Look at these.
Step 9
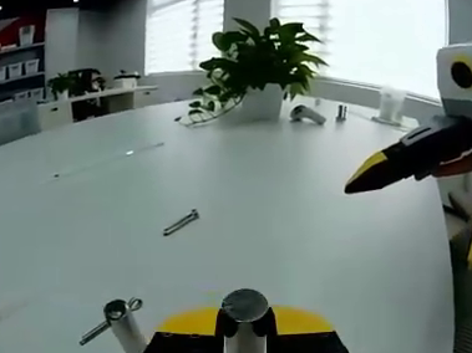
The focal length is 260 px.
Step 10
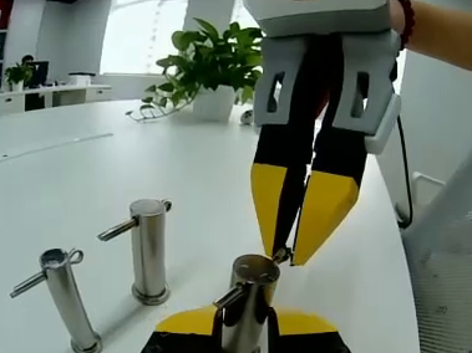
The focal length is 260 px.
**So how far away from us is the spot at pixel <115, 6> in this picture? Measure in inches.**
~127.7 in.

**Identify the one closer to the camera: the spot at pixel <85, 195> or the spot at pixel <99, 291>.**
The spot at pixel <99, 291>.

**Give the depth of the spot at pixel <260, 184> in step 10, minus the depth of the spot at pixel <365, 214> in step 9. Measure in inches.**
-6.8 in.

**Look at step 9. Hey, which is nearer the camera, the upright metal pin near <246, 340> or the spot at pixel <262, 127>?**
The upright metal pin near <246, 340>.

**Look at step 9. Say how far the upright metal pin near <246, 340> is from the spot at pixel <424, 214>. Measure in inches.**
~13.7 in.

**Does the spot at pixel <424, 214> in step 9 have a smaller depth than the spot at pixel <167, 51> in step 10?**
Yes.

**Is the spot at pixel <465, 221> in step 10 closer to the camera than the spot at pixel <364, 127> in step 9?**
Yes.

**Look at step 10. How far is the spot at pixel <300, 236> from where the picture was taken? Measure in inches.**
~4.8 in.

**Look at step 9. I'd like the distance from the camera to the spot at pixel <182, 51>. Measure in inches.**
~131.9 in.

